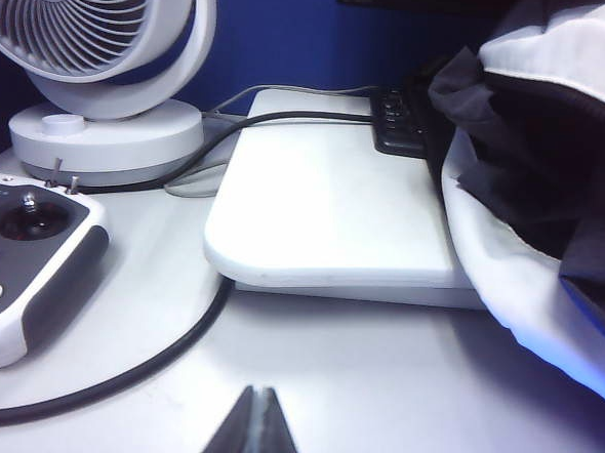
**Question:** If a torch held at the camera lights two identical objects, which ends up lit more strongly, the remote controller at pixel <19, 258> or the white fan at pixel <103, 53>? Format: JSON
**Answer:** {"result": "the remote controller"}

**Question:** Suppose two copies of the white fan at pixel <103, 53> slid sideways at the same speed in opposite directions. Which way, left or right, is the one that exits the photo last going? Format: JSON
**Answer:** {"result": "right"}

